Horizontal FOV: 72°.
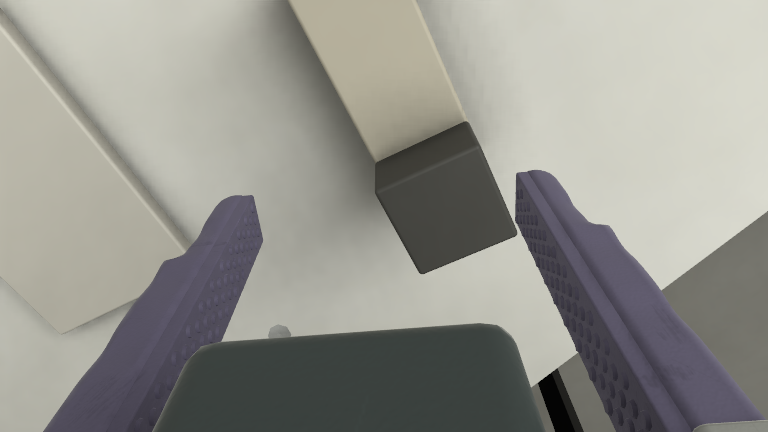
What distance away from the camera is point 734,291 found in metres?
1.332

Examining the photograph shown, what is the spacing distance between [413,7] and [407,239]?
102mm

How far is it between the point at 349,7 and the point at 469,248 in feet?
0.393

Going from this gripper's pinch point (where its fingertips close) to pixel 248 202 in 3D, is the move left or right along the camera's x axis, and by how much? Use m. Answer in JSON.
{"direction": "left", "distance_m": 0.042}

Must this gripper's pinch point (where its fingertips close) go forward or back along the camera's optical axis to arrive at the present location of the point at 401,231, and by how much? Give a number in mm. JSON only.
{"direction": "forward", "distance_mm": 74}

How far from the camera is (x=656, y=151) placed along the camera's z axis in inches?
12.89

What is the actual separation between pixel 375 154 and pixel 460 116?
1.77 inches

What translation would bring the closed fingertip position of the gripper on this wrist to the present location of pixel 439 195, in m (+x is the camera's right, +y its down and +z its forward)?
(0.024, -0.006, 0.066)

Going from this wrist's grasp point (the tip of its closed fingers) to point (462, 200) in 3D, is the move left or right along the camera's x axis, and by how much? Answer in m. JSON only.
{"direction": "right", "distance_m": 0.034}

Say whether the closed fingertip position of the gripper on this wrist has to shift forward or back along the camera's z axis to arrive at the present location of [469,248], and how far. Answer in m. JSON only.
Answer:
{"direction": "forward", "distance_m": 0.078}

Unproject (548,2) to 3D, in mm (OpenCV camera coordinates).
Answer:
(88, -115, 287)

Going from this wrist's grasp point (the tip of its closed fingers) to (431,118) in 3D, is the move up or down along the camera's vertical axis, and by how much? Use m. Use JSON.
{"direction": "up", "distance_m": 0.044}

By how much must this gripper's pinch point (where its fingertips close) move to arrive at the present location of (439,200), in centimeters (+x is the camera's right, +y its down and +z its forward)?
(2.4, -0.4, 6.7)

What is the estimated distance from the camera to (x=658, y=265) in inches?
14.42

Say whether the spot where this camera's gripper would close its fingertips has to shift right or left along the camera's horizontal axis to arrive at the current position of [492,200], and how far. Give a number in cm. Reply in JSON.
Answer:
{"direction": "right", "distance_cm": 4.7}

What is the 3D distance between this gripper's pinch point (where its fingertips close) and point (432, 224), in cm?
7.6

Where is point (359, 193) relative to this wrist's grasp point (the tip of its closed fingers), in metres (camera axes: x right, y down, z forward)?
(-0.016, -0.012, 0.170)

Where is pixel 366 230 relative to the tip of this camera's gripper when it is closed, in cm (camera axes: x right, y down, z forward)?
(-1.2, 1.2, 18.2)

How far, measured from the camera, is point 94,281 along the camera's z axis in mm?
353

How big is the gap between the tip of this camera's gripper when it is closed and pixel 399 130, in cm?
9.6
